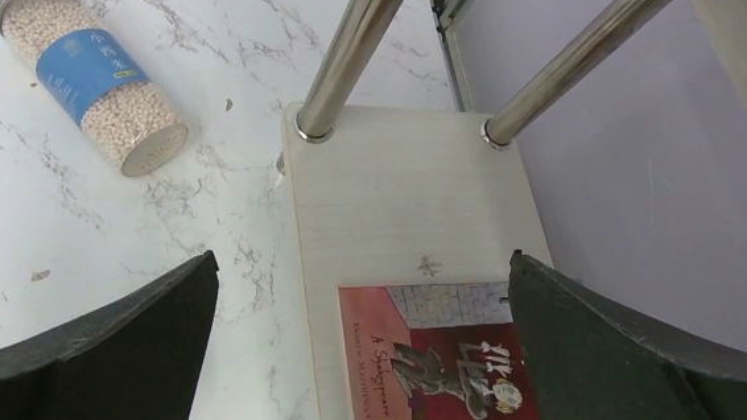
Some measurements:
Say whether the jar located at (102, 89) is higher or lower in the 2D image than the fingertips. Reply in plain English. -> In the 2D image, the jar located at (102, 89) appears higher than the fingertips.
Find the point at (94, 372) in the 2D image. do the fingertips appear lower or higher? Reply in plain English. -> In the 2D image, the fingertips appear higher than the point at (94, 372).
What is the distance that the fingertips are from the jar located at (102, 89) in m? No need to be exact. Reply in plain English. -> It measures 0.27 m.
